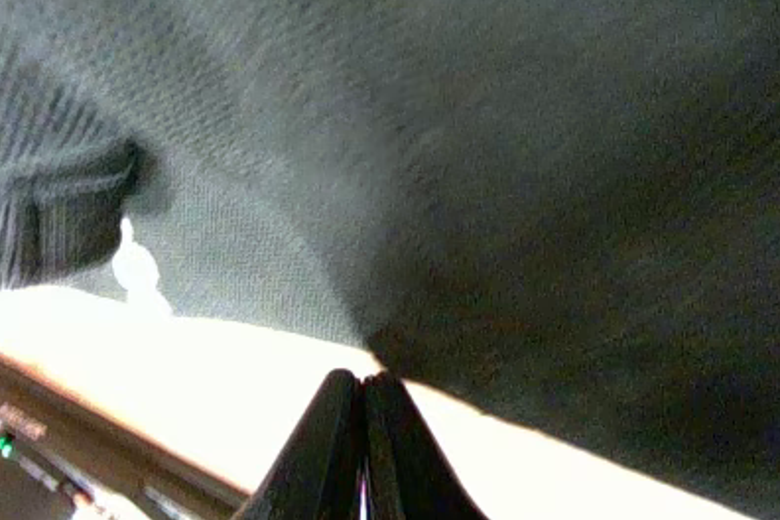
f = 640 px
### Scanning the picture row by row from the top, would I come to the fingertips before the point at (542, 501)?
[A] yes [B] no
[A] yes

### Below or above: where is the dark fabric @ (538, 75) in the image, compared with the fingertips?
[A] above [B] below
[A] above

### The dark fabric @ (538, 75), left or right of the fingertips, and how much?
Right: 18 millimetres.

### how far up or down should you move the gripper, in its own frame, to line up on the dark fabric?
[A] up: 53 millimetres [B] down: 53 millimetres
[A] up: 53 millimetres

